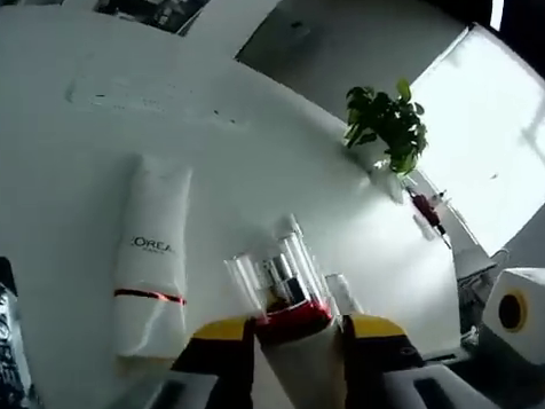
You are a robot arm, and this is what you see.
camera-to-spot at pixel (354, 227) distance = 0.40m.
the spot at pixel (354, 227) to the spot at pixel (260, 97) straight line = 0.44m.
d(the spot at pixel (262, 155), the spot at pixel (436, 188)) = 2.18m.
the spot at pixel (405, 14) depth value = 1.87m.
camera-to-spot at pixel (417, 101) distance = 1.98m.
depth reading for the spot at pixel (262, 155) = 0.38m.
3D dist the spot at pixel (417, 101) to the spot at pixel (405, 14) = 1.23m.
farthest of the spot at pixel (417, 75) and the spot at pixel (260, 97) = The spot at pixel (417, 75).
